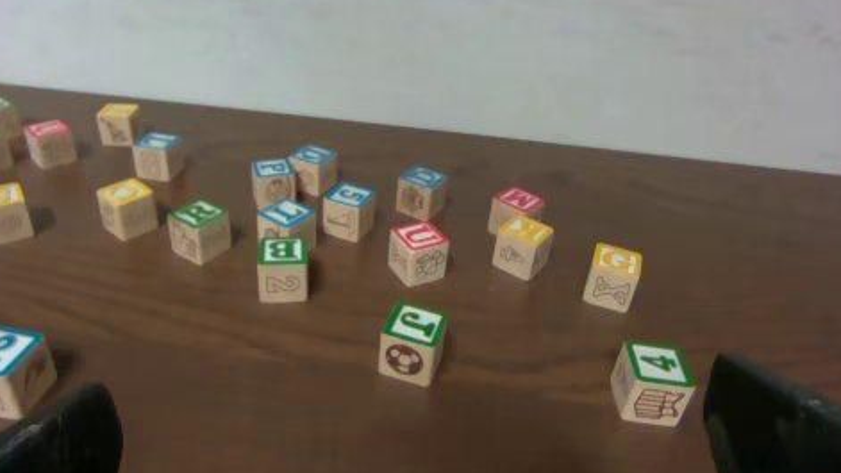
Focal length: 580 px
The span of the cube @ x=413, y=334 from edge to edge is 3cm.
The camera is separated from the cube @ x=413, y=334 by 31cm.
